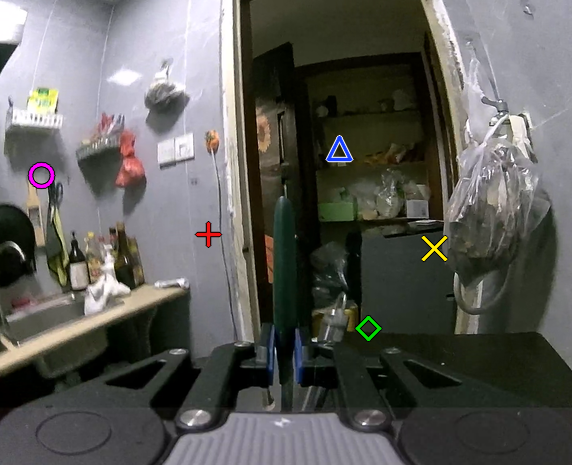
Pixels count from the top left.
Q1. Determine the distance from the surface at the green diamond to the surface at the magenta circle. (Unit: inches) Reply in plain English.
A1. The segment joining the surface at the green diamond and the surface at the magenta circle has a length of 60.9 inches.

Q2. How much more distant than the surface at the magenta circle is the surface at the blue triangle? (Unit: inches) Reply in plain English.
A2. The depth of the surface at the blue triangle exceeds that of the surface at the magenta circle by 43.4 inches.

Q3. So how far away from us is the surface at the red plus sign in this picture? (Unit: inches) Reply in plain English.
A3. The depth of the surface at the red plus sign is 38.7 inches.

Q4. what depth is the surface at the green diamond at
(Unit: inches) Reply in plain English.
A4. The distance between the lens and the surface at the green diamond is 47.2 inches.

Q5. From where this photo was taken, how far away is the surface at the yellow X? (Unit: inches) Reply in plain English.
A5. The distance between the lens and the surface at the yellow X is 42.3 inches.

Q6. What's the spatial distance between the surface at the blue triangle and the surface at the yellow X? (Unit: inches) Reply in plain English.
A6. The direct distance between the surface at the blue triangle and the surface at the yellow X works out to 45.7 inches.

